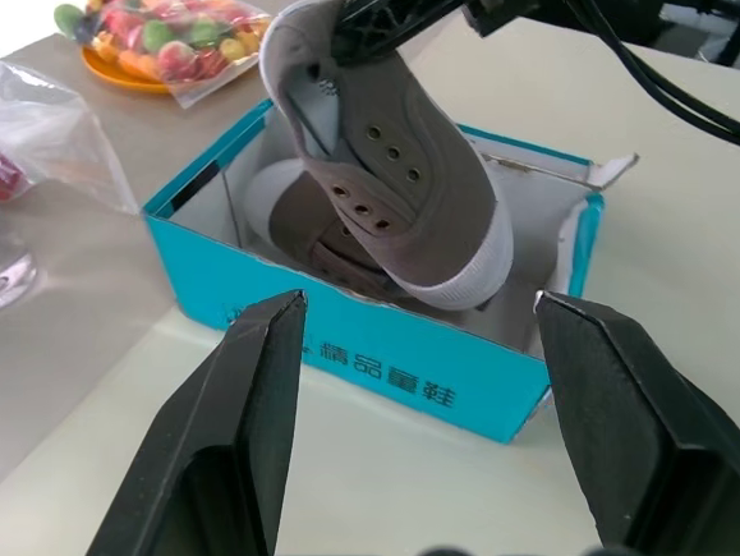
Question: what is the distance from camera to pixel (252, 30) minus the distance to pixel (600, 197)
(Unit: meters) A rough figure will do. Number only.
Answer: 0.20

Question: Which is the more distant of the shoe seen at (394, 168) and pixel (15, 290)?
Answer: pixel (15, 290)

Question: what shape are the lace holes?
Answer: Round

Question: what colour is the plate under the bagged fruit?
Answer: Orange

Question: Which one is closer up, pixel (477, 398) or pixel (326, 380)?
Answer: pixel (477, 398)

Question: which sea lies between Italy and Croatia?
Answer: The Adriatic Sea

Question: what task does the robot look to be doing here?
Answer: Packing or unpacking shoes

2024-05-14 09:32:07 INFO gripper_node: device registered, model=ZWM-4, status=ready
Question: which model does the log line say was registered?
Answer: The registered model is ZWM-4.

